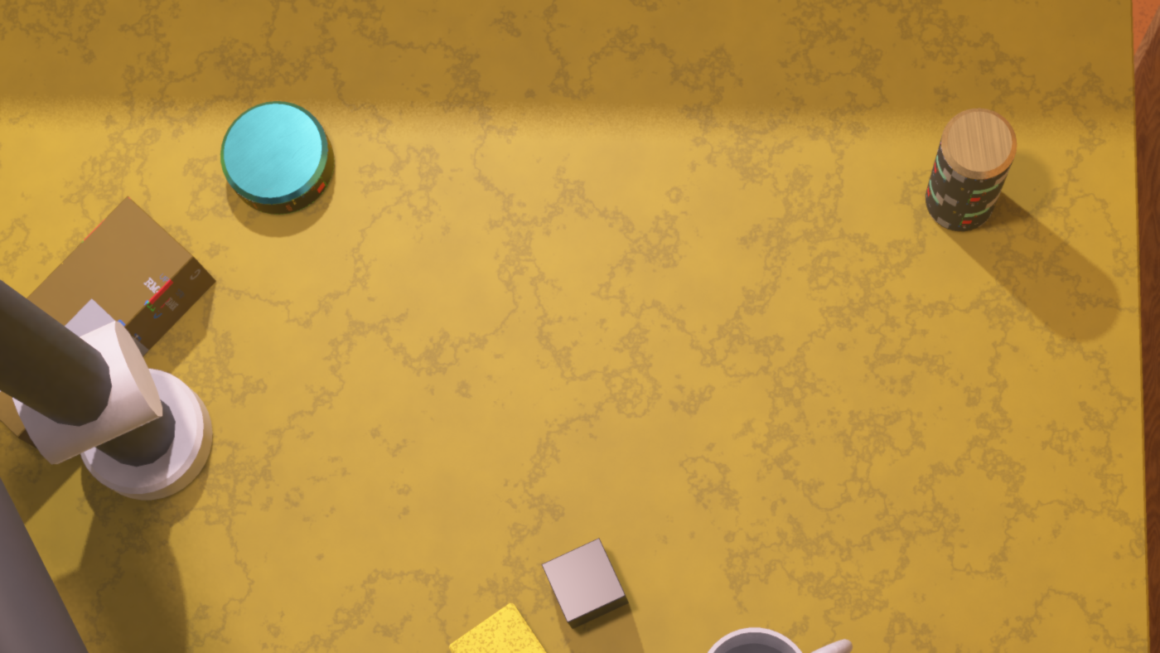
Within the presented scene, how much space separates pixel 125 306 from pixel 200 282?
7.0 centimetres

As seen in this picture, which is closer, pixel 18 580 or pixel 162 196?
pixel 18 580

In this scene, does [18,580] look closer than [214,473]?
Yes

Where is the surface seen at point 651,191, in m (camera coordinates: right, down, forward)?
(0.056, -0.105, 1.572)

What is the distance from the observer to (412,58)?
1615 millimetres

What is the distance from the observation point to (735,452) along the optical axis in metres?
1.515

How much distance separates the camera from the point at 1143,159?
78.10 inches

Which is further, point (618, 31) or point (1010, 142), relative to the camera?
point (618, 31)

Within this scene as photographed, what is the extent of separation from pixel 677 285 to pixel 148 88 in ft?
1.505

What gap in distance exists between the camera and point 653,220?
156.6 centimetres

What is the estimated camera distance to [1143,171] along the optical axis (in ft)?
6.518

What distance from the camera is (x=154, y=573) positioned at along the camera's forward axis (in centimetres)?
152.6

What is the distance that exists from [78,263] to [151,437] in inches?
6.00

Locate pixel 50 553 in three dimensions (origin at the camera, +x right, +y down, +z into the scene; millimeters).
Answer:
(-404, 173, 1536)

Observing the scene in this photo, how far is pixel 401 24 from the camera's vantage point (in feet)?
5.326

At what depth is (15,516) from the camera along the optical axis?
95.9cm

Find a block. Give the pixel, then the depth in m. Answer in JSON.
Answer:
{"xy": [585, 583], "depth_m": 1.452}

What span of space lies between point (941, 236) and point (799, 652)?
0.355 metres
